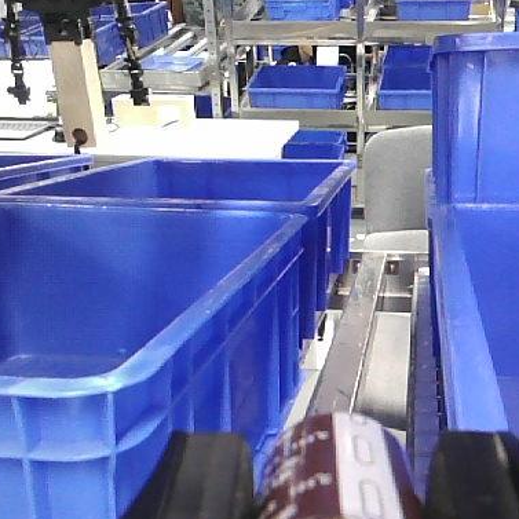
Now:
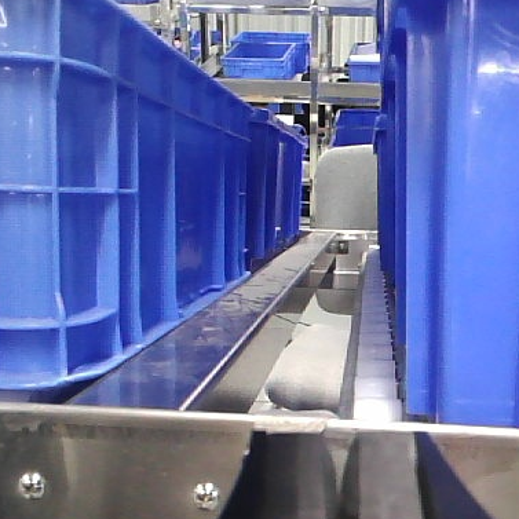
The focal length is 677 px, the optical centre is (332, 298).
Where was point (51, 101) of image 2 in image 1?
[109, 480]
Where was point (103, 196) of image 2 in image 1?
hidden
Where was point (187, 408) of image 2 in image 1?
out of view
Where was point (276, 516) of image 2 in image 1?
on the gripper
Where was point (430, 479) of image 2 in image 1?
on the gripper
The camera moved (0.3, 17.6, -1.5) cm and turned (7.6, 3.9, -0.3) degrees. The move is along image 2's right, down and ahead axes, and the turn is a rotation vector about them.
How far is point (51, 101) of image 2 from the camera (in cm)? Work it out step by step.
In image 1: (109, 480)
Lens distortion: small
Without the rotation = (109, 480) rotated by (-7.6, -3.9, 0.3) degrees = (43, 585)
Disparity in y = 585 − 101 = 484 px
Pixels from centre = 585 − 298 = 287 px
Depth = (focal length × move down − pixels from centre × move ahead) ÷ disparity = (677 × 17.6 − 287 × (-1.5)) ÷ 484 = (11915.2 − (-430.5)) ÷ 484 = 12345.7 ÷ 484 = 25.5 cm
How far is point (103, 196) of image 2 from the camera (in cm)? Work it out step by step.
In image 1: hidden, so can't triangulate
Estimated depth ≈ 29.5 cm
